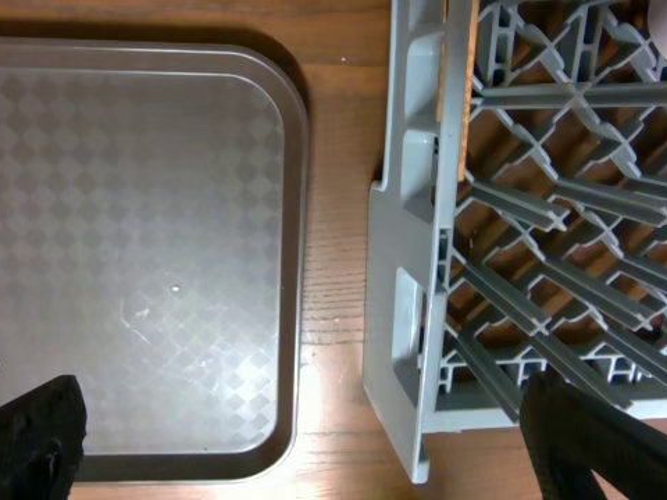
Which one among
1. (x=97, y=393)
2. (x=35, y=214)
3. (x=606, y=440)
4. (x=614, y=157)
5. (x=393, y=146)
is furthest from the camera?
(x=97, y=393)

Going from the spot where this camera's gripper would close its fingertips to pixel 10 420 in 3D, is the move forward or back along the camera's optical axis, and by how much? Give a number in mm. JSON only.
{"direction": "back", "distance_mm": 27}

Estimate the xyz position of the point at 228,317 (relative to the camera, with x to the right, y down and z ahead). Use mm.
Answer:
(-73, 46, 305)

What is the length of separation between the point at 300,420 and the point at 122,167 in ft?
0.73

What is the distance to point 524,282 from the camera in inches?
12.24

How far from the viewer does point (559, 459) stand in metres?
0.09

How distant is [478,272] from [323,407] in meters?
0.15

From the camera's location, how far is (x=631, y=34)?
25.9cm

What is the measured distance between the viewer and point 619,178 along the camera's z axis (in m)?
0.30

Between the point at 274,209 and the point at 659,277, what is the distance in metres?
0.24

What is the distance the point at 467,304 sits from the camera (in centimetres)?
32.6

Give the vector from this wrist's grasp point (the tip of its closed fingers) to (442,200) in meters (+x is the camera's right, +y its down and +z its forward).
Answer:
(0.054, -0.055, 0.098)

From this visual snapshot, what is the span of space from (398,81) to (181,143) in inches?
5.18

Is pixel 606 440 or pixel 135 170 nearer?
pixel 606 440

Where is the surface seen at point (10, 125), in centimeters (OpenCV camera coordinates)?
(-19.1, -7.4, 24.8)

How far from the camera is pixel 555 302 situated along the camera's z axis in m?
0.33

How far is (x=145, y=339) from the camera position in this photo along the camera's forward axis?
0.30 meters

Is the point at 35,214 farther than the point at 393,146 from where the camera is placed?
Yes

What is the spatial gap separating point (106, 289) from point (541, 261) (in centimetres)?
28.7

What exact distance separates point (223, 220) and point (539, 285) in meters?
0.22

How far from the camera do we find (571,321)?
32.3 centimetres

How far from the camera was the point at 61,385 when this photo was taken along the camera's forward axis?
83 millimetres

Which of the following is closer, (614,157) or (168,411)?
(614,157)

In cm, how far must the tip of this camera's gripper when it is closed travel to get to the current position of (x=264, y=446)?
27.5

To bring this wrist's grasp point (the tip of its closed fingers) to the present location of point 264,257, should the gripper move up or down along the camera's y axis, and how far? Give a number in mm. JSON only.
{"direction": "up", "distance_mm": 29}

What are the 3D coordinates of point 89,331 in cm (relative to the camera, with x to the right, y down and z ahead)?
(-16.7, 5.6, 29.4)

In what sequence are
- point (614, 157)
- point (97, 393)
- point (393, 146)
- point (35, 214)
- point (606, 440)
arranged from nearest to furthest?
1. point (606, 440)
2. point (393, 146)
3. point (35, 214)
4. point (614, 157)
5. point (97, 393)
